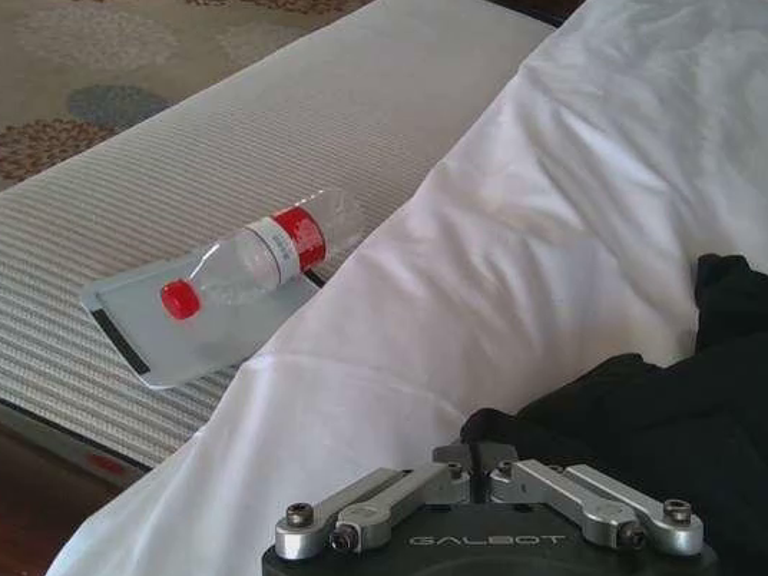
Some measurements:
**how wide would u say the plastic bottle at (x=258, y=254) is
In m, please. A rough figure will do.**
approx. 0.06 meters

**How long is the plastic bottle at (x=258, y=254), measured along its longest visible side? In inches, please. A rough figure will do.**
approx. 8 inches

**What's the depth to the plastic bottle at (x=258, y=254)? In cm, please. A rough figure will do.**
approx. 50 centimeters

